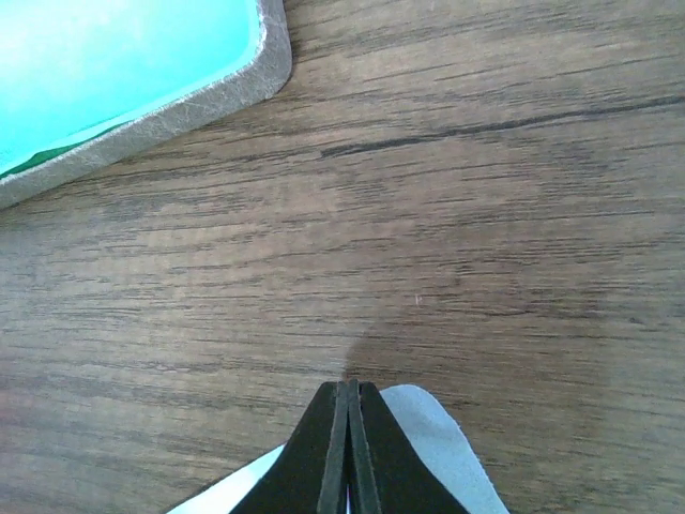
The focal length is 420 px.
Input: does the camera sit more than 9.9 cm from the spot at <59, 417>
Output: yes
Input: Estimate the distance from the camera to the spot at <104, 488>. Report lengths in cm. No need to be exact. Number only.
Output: 13
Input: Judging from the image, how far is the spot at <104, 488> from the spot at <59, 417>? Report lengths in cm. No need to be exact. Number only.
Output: 3
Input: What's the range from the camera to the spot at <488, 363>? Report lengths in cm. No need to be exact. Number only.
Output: 9
